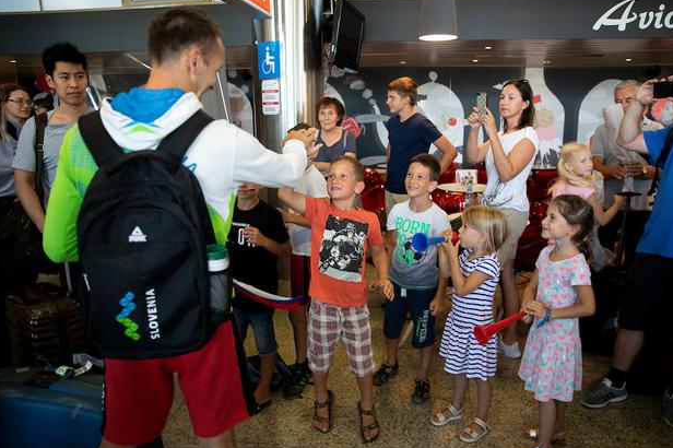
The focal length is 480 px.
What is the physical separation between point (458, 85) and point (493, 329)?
950cm

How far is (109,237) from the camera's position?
1.29 m

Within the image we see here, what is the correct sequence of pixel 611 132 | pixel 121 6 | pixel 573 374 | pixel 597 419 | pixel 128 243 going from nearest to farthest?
pixel 128 243 < pixel 573 374 < pixel 597 419 < pixel 611 132 < pixel 121 6

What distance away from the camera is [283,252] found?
256 cm

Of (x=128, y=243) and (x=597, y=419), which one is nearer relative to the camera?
(x=128, y=243)

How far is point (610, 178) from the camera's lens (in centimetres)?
383

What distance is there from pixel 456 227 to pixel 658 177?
122 cm

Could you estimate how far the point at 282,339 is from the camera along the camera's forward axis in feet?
11.7

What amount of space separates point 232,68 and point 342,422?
9914 mm

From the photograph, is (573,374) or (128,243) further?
(573,374)

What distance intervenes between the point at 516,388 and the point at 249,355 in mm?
1731

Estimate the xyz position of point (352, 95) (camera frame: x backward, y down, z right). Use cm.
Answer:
(-1102, -298, 37)

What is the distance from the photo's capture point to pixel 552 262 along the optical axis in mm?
2244

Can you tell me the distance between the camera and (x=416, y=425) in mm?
2529

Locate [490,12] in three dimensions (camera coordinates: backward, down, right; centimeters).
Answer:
(-637, -287, 209)

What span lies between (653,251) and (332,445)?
194 cm

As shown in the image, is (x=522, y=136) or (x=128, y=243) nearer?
(x=128, y=243)

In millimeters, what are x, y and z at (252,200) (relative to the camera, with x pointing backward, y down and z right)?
(-2578, -127, -448)

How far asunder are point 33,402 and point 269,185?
3.97ft

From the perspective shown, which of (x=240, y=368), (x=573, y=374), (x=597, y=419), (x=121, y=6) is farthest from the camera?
(x=121, y=6)

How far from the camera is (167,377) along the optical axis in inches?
58.6

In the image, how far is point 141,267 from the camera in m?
1.28

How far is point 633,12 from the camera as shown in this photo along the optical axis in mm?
6130
